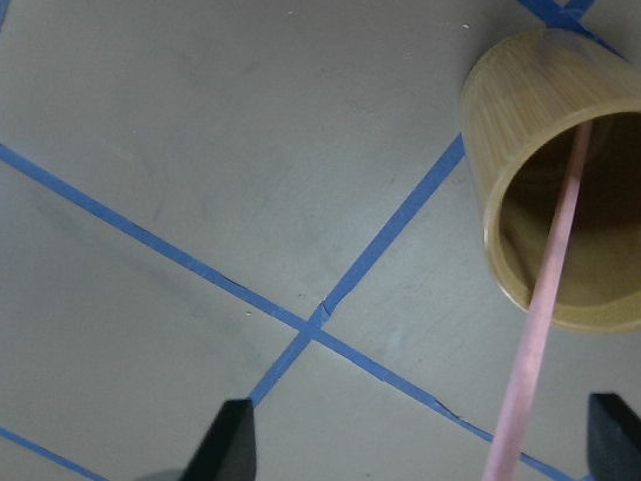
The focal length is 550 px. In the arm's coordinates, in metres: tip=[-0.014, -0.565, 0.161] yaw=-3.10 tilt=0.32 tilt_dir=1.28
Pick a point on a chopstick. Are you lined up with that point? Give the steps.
Chopstick: at (549, 292)
Spot straight below the gripper: (427, 196)
Gap right in the image ≈ 0.043 m
Gap up in the image ≈ 0.017 m, ignoring height (the point only appears below the landing spot because of the viewpoint)
Image right, in the arm's axes = (cos(yaw), sin(yaw)) = (cos(-3.10), sin(-3.10)) = (-0.999, -0.042)
Image up, in the arm's axes = (-sin(yaw), cos(yaw)) = (0.042, -0.999)
Move = gap right · image right + gap up · image up = 0.043 · (-0.999, -0.042) + 0.017 · (0.042, -0.999) = (-0.042, -0.019) m
New position = tip + move = (-0.014, -0.565) + (-0.042, -0.019) = (-0.056, -0.584) m
Length of the move = √((-0.042)² + (-0.019)²) = 0.046 m
Lined up (within 0.02 m)? 0.046 ≥ 0.02, so no
